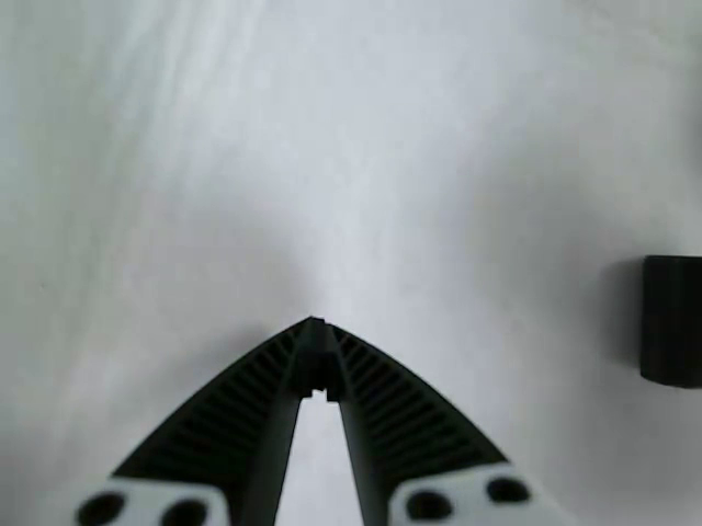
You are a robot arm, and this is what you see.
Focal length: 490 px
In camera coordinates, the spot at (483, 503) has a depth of seven centimetres.
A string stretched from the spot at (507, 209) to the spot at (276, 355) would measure eight centimetres.
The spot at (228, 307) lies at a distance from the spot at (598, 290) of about eleven centimetres.
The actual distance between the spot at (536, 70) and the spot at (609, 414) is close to ten centimetres.
